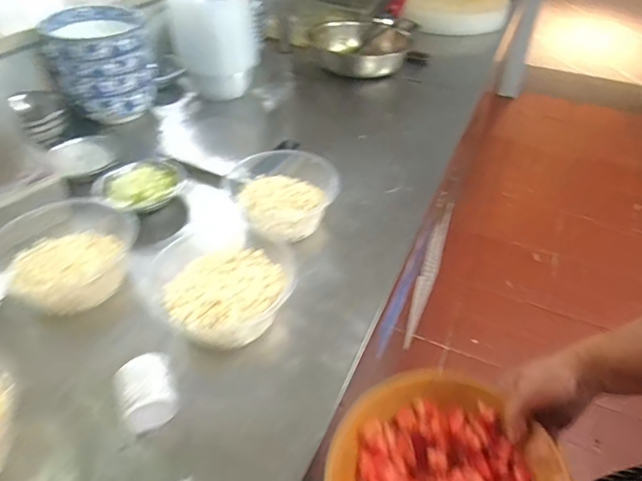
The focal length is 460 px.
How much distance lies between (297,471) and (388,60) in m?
0.924

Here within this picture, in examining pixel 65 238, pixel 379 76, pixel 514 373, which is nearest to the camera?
pixel 65 238

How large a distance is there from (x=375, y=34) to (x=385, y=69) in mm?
212

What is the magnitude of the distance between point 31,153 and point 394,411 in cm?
62.6

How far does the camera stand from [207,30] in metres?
0.948

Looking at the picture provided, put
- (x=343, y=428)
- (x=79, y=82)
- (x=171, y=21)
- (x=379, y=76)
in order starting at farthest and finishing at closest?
(x=379, y=76) > (x=171, y=21) > (x=79, y=82) > (x=343, y=428)

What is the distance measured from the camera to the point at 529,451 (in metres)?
0.419

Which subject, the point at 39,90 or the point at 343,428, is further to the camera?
the point at 39,90

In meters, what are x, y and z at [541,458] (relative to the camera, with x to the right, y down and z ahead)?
(0.197, 0.191, 0.412)

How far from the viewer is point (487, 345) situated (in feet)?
4.857

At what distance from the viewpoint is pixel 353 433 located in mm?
445

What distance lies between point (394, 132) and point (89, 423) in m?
0.924

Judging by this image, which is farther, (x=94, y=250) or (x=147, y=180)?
(x=147, y=180)

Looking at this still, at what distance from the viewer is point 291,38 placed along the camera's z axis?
1219mm

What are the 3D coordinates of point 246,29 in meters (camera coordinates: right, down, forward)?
(-0.160, -0.464, 0.986)

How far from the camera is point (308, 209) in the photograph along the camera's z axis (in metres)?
0.699

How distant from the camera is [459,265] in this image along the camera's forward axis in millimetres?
1600

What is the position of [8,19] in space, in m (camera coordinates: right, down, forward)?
(-1.003, -0.718, 1.501)

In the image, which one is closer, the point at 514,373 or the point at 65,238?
the point at 65,238

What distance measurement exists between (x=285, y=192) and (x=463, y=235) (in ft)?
3.481

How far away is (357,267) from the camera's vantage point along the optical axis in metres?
0.658

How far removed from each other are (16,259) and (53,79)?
1.405 ft

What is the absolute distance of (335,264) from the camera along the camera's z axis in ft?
2.177
